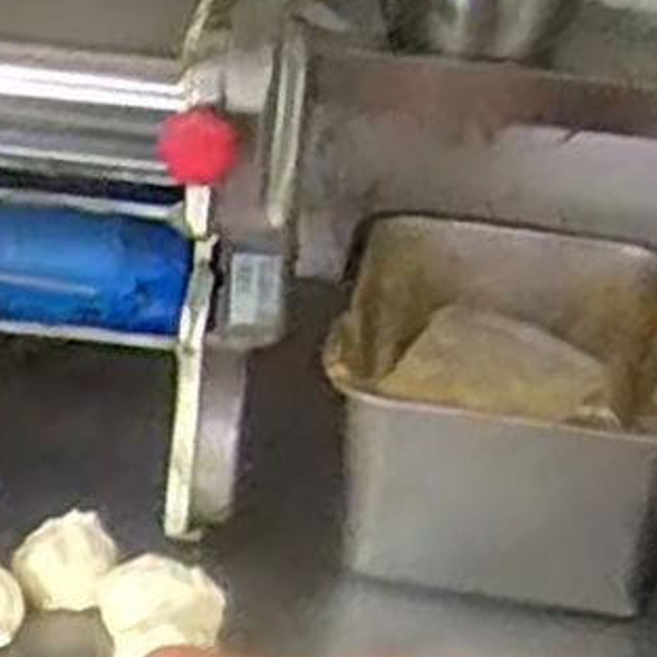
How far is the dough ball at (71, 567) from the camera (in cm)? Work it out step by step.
Edge pixels: (10, 560), (119, 560)
Actual size ~ 7.0 cm
Size in the image = 119 - 10 = 109 px
Focal length ~ 1610 px
Distance from the camera = focal length * actual size / size in the image = 1610 * 7.0 / 109 = 103.4 cm
